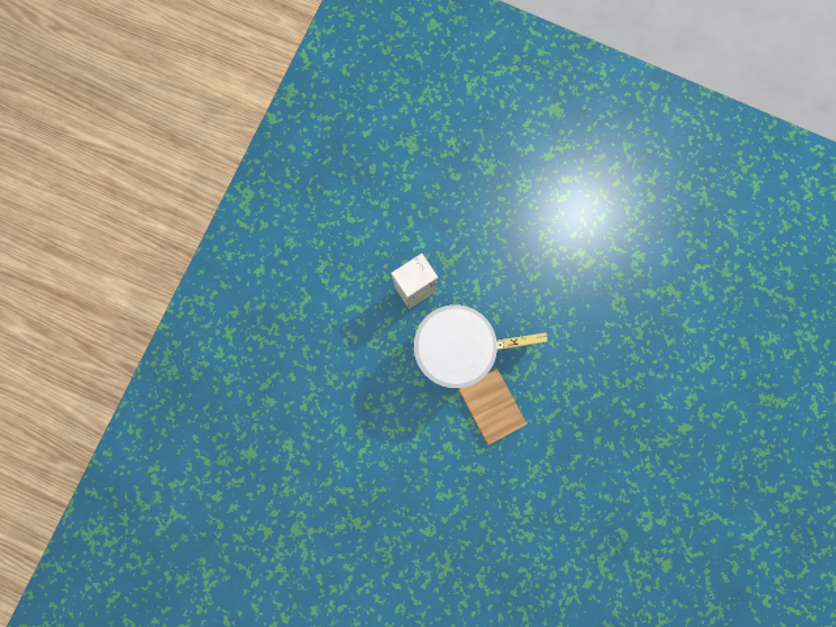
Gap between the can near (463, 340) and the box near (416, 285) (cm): 2.4 cm
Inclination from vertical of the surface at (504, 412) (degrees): 90 deg
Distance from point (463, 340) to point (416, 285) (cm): 6.6 cm
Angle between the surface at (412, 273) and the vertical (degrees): 90 deg
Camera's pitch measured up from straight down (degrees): 6 deg
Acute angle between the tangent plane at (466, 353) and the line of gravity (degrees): 90 deg
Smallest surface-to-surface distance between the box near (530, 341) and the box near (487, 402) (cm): 1.9 cm
